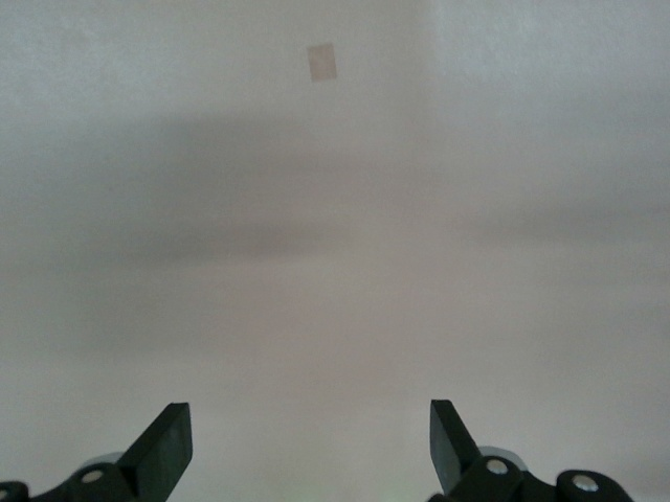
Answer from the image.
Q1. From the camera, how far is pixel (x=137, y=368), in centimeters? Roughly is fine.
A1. Pixel (x=137, y=368) sits about 51 centimeters away.

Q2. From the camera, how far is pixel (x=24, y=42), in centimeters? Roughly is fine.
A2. Pixel (x=24, y=42) sits about 37 centimeters away.

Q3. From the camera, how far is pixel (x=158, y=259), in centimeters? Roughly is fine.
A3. Pixel (x=158, y=259) sits about 45 centimeters away.

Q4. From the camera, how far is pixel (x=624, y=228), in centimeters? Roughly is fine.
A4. Pixel (x=624, y=228) sits about 42 centimeters away.

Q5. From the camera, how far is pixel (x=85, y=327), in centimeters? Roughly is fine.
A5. Pixel (x=85, y=327) sits about 49 centimeters away.

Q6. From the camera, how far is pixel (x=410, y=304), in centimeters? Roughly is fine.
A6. Pixel (x=410, y=304) sits about 46 centimeters away.

